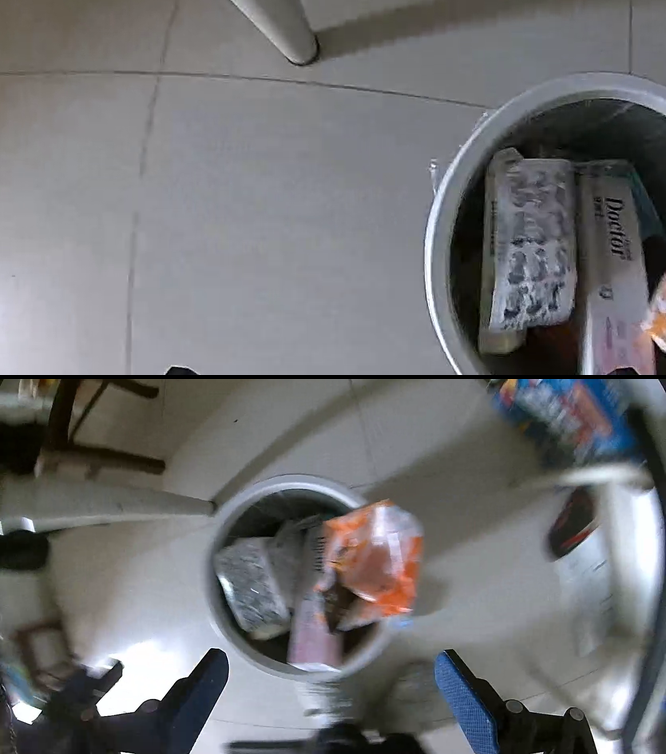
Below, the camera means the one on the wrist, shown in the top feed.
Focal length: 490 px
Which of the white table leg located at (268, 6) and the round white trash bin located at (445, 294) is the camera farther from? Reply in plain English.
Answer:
The white table leg is further.
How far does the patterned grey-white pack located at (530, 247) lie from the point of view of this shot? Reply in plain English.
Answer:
The patterned grey-white pack located at (530, 247) sits about 318 millimeters away.
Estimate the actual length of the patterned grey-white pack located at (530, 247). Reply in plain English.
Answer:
It's about 113 millimeters long.
